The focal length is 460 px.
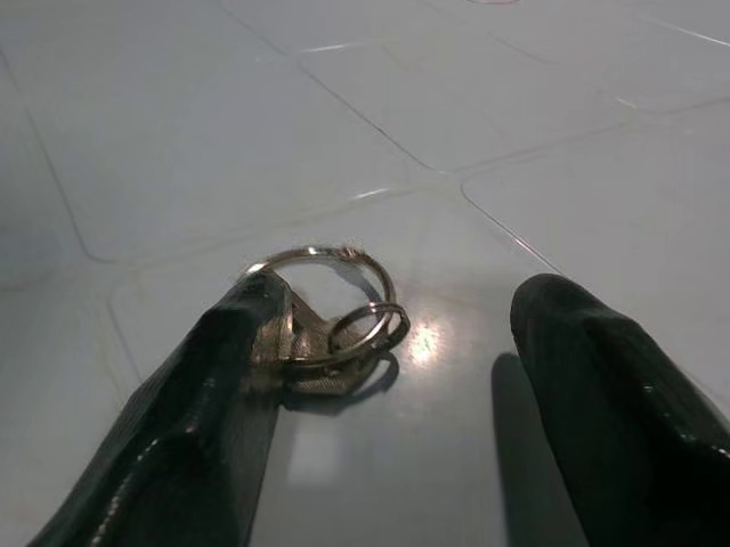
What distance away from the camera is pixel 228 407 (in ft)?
0.20

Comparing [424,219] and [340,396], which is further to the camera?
[424,219]

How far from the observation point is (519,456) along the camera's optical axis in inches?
3.63

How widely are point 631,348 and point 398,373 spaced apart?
5.0 centimetres

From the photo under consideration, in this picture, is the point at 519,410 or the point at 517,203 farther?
the point at 517,203

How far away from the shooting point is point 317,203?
0.14 m

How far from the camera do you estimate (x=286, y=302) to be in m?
0.10

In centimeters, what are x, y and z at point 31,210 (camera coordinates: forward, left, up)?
(13.6, 9.8, 1.7)

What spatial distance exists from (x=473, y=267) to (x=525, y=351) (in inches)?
1.37

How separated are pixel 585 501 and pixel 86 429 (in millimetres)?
93

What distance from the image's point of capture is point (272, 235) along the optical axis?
13.3 cm

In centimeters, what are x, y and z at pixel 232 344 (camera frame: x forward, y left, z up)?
(7.0, 2.0, -1.1)

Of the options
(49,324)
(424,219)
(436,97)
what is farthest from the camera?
(436,97)

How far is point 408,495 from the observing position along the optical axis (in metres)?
0.09

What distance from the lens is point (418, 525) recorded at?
0.08m

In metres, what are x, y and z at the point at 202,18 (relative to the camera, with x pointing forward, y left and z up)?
(0.246, 0.086, 0.134)

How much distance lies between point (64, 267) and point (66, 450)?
0.175 feet

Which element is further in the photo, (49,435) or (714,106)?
(714,106)

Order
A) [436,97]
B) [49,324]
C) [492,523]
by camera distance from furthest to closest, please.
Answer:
[436,97], [49,324], [492,523]

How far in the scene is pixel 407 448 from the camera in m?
0.09

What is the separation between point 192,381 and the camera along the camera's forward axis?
0.06m

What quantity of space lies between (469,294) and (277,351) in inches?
2.14
